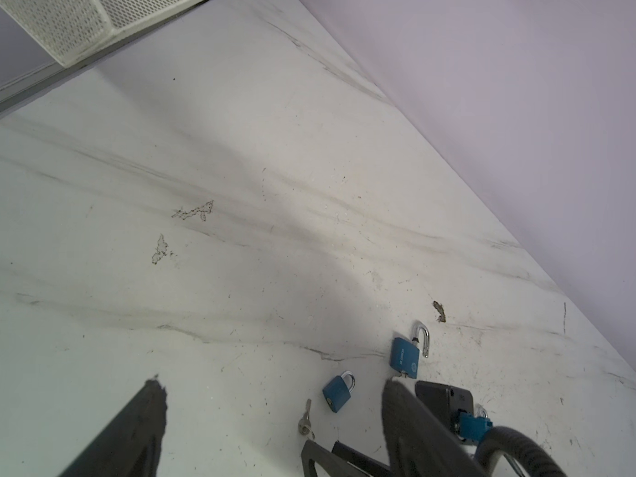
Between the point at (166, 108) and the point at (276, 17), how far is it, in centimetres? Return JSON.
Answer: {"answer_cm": 26.4}
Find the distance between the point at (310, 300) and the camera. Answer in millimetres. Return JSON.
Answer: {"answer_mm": 366}
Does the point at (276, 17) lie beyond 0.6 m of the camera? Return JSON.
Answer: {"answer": false}
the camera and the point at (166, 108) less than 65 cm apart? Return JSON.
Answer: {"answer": true}
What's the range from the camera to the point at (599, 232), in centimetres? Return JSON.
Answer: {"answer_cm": 63.3}
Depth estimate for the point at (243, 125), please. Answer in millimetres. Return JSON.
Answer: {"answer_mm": 381}
